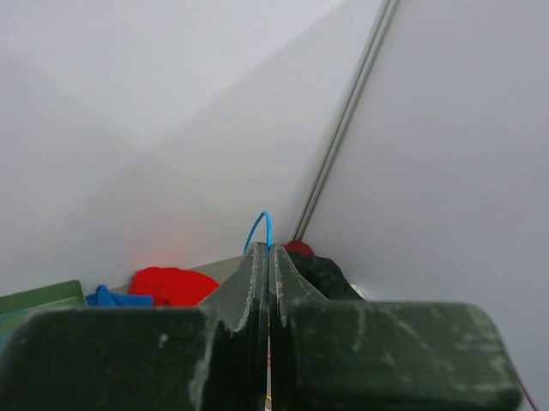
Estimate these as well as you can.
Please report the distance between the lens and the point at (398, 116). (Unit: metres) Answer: 0.870 metres.
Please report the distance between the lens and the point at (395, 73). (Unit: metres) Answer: 0.863 metres.
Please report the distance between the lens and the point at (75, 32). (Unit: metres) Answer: 0.515 metres.
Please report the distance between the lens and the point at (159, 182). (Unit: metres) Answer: 0.762 metres.
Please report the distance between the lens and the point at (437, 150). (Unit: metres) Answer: 0.802 metres.
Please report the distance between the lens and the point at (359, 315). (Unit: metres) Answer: 0.034 metres.
